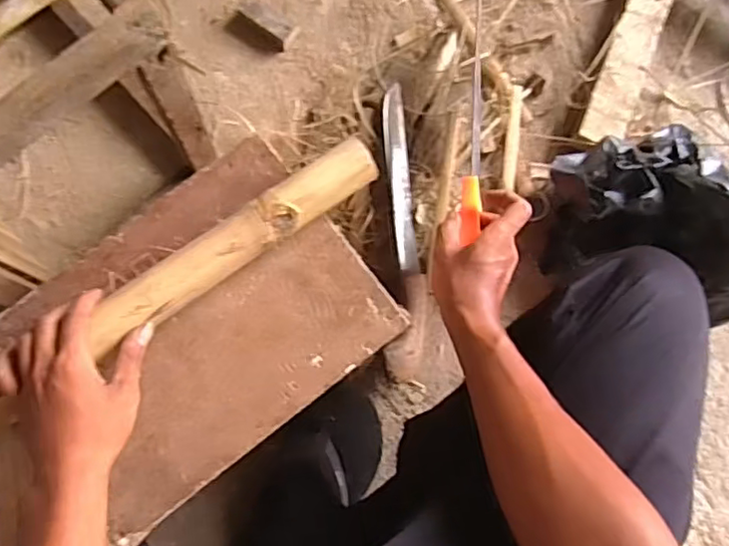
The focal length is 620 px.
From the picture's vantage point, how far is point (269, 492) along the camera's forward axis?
0.67 meters

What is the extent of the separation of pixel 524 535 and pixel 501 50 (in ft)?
2.05

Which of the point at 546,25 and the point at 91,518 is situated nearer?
the point at 91,518

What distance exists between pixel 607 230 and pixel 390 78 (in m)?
0.33

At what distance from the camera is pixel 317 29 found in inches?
31.59

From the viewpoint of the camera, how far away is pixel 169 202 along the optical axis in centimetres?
56.3

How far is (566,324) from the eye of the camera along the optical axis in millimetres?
531

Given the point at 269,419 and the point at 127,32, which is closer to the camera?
the point at 127,32

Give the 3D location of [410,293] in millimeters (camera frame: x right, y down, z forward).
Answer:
(56, 27, 761)

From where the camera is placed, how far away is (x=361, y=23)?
2.655ft

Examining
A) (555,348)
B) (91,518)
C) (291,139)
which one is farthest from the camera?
(291,139)

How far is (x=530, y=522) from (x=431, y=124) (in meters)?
0.53

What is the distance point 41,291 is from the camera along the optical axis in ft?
1.78

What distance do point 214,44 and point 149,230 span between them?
0.34m

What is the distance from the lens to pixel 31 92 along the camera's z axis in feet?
1.43

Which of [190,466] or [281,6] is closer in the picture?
[190,466]

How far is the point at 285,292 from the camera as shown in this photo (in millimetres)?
551

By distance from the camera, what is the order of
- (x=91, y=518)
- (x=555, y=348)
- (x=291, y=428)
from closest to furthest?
(x=91, y=518) < (x=555, y=348) < (x=291, y=428)

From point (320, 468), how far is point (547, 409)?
0.31 m

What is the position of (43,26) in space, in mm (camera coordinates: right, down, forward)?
(-389, -296, 780)

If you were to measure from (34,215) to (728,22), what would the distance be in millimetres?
924

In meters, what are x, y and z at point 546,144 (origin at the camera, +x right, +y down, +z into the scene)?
(0.236, -0.164, 0.825)

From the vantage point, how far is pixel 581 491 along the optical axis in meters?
0.39
